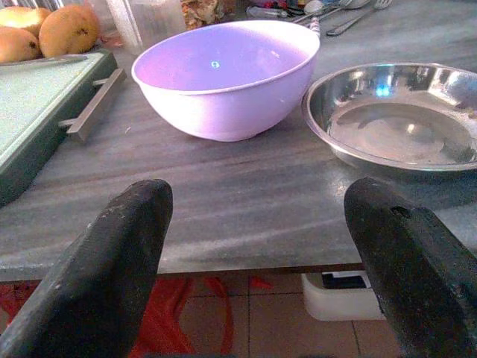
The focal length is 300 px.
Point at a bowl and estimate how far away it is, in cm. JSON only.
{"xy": [224, 75], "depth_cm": 27.5}
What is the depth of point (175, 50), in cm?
26.4
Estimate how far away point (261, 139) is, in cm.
23.8
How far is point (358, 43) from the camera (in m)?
0.361
